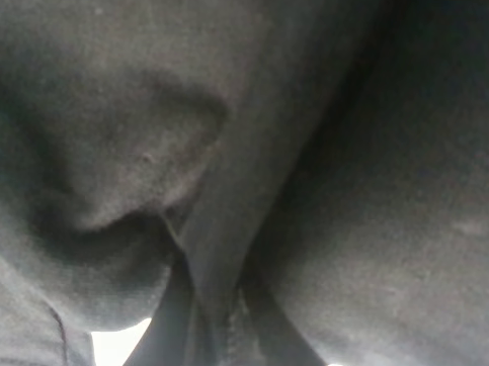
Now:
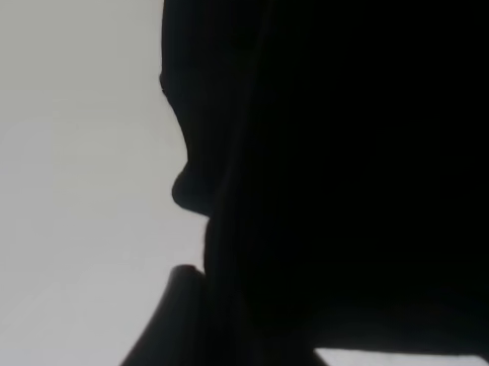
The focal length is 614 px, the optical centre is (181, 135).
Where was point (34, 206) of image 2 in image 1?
out of view
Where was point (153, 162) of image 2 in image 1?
out of view
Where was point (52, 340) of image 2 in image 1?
out of view
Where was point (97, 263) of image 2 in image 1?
out of view
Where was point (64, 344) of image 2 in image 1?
out of view
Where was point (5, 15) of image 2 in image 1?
out of view
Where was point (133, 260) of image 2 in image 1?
out of view
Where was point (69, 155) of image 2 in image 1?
out of view
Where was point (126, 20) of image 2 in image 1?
out of view
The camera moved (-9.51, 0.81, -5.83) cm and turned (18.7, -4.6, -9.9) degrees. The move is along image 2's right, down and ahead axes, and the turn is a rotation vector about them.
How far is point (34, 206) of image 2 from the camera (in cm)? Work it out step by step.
In image 1: out of view, so can't triangulate
Estimated depth ≈ 23.9 cm
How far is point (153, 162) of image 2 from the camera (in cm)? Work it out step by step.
In image 1: out of view, so can't triangulate
Estimated depth ≈ 21.4 cm
